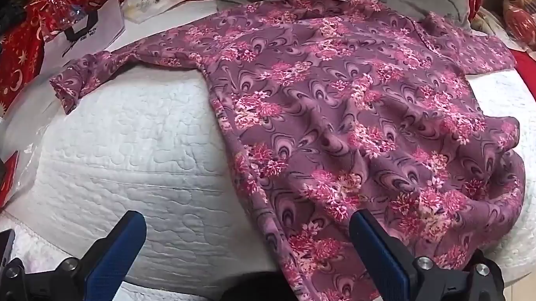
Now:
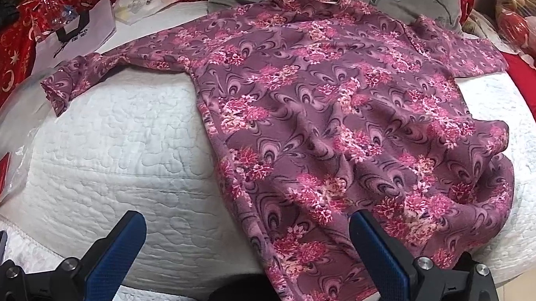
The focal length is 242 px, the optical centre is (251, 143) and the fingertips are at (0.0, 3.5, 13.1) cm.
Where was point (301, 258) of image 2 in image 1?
[315, 256]
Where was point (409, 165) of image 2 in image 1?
[423, 161]
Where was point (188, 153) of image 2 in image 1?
[201, 149]
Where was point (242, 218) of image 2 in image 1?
[258, 215]
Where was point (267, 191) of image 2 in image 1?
[281, 188]
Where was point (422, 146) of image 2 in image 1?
[435, 143]
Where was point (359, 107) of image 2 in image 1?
[372, 103]
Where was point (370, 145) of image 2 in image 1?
[384, 141]
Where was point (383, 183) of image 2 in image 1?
[398, 179]
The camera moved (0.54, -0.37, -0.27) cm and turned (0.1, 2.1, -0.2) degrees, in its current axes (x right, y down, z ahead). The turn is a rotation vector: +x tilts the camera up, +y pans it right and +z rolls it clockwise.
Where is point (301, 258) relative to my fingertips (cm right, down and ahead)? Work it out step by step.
Same point in image 1: (315, 256)
Lens distortion: too large to triangulate
Depth by eye ≈ 21.5 cm
Right of the camera ≈ 4.9 cm
Down from the camera ≈ 11.4 cm
Offset = (right, down, depth) − fingertips = (4.9, 11.4, 21.5) − (0.0, 3.5, 13.1) = (4.9, 7.9, 8.4) cm
Between the fingers? no
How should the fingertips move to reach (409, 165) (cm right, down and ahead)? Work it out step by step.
Same point in image 1: (423, 161)
Lens distortion: too large to triangulate
Depth by eye ≈ 22.9 cm
Right of the camera ≈ 17.8 cm
Down from the camera ≈ 2.5 cm
Offset = (right, down, depth) − fingertips = (17.8, 2.5, 22.9) − (0.0, 3.5, 13.1) = (17.8, -1.0, 9.8) cm
Between the fingers? no
